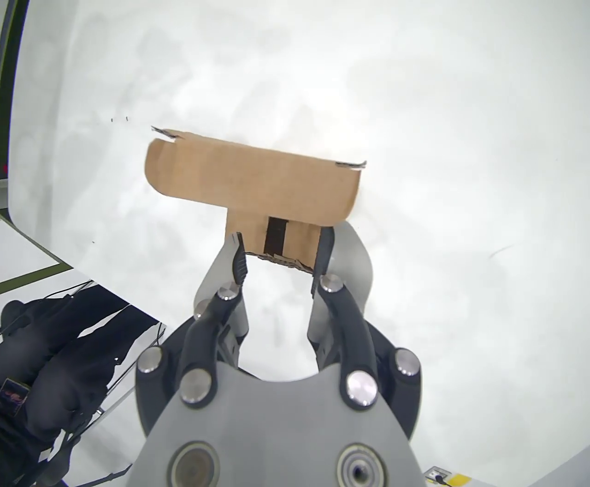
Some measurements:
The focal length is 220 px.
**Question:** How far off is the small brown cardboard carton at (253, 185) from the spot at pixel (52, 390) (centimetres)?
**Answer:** approximately 88.4 cm

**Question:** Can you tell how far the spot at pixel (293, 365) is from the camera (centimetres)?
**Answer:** approximately 29.8 cm

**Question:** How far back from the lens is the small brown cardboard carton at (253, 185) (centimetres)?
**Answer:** approximately 7.8 cm

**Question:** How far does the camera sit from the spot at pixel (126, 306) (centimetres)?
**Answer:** approximately 79.2 cm

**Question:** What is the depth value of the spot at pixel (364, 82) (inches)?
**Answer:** approximately 7.6 in

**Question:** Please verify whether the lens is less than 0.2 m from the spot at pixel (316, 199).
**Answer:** yep

